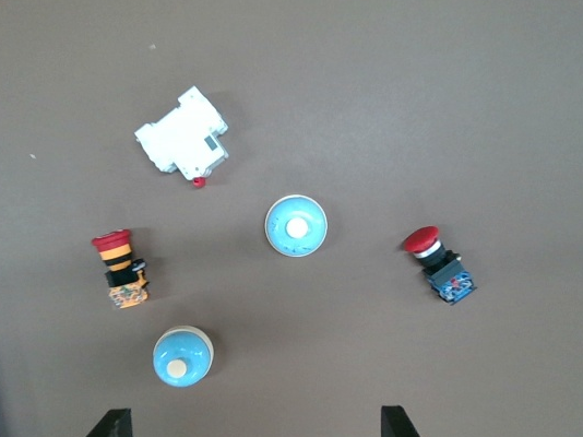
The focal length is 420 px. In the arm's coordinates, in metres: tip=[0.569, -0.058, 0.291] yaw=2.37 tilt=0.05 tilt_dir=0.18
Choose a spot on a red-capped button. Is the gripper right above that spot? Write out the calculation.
Red-capped button: at (420, 239)
Going straight down, the gripper lands at: (278, 273)
Gap right in the picture ≈ 0.144 m
Gap up in the picture ≈ 0.037 m
Picture right, in the arm's axes = (cos(yaw), sin(yaw)) = (cos(2.37), sin(2.37)) = (-0.717, 0.697)
Picture up, in the arm's axes = (-sin(yaw), cos(yaw)) = (-0.697, -0.717)
Move = gap right · picture right + gap up · picture up = 0.144 · (-0.717, 0.697) + 0.037 · (-0.697, -0.717) = (-0.129, 0.074) m
Target = tip + move = (0.569, -0.058) + (-0.129, 0.074) = (0.440, 0.016) m
Distance to move = √((-0.129)² + 0.074²) = 0.149 m
Lined up (within 0.02 m)? 0.149 ≥ 0.02, so no
